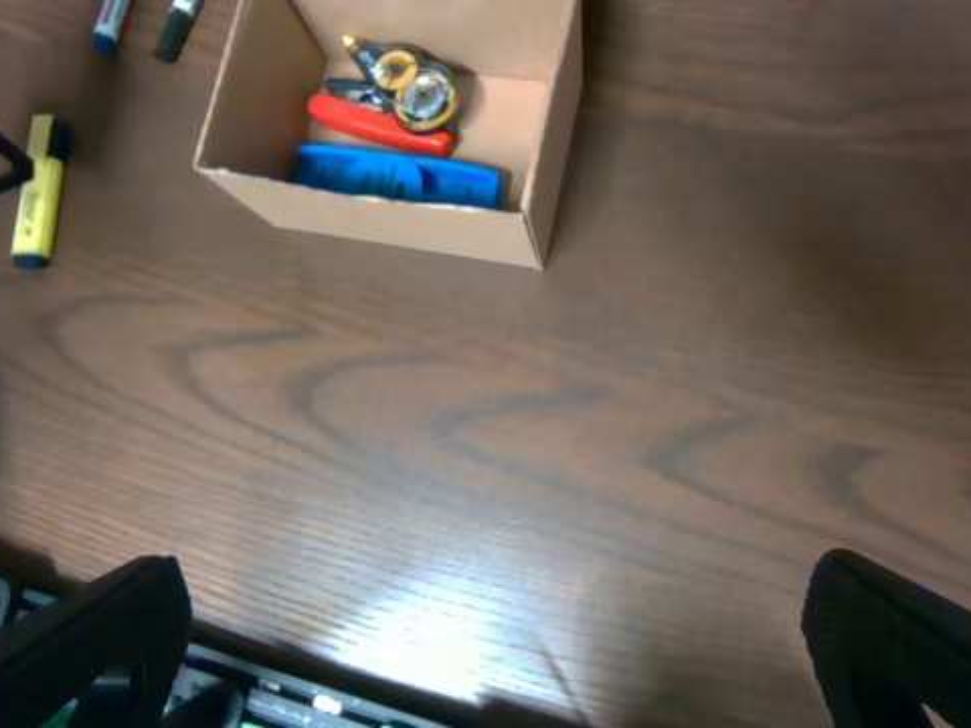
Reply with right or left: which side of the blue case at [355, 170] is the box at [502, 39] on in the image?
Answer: right
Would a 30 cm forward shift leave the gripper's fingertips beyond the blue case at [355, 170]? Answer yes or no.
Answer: No.
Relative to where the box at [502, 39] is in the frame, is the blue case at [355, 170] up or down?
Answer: down
